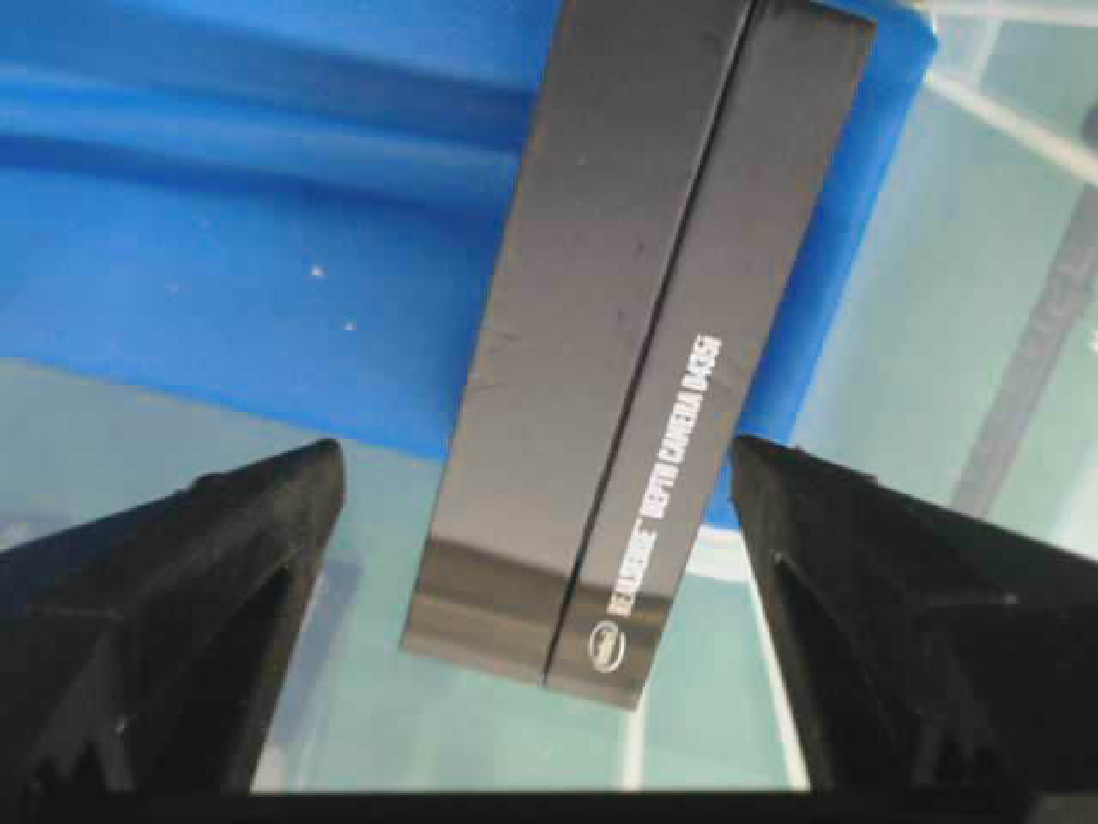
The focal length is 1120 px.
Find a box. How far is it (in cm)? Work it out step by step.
Position in the image: (635, 327)
Edges: (490, 295), (757, 365)
Span in pixels = √((757 - 490)² + (365 - 295)²) = 276 px
Actual span ≈ 5.1 cm
Depth = focal length × actual span / span in pixels = 1120 × 5.1 / 276 = 20.7 cm
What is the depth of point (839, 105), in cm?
19.1
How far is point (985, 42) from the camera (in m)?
0.245
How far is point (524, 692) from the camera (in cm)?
38.1
